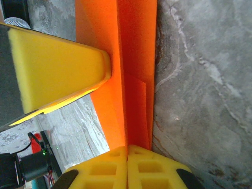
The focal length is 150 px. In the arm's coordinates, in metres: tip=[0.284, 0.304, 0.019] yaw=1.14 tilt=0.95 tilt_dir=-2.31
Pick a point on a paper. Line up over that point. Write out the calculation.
Paper: at (136, 59)
Spot straight below the gripper: (135, 149)
Error right in the picture: about 0.008 m
Error up in the picture: about 0.054 m
Picture right, in the arm's axes = (cos(yaw), sin(yaw)) = (cos(1.14), sin(1.14)) = (0.418, 0.909)
Picture up, in the arm's axes = (-sin(yaw), cos(yaw)) = (-0.909, 0.418)
Move = error right * picture right + error up * picture up = 0.008 * (0.418, 0.909) + 0.054 * (-0.909, 0.418) = (-0.046, 0.030) m
New position = tip + move = (0.284, 0.304) + (-0.046, 0.030) = (0.238, 0.334) m
Distance to move = sqrt((-0.046)^2 + 0.030^2) = 0.055 m
Lined up to begin with (within 0.02 m)? 0.055 >= 0.02, so no
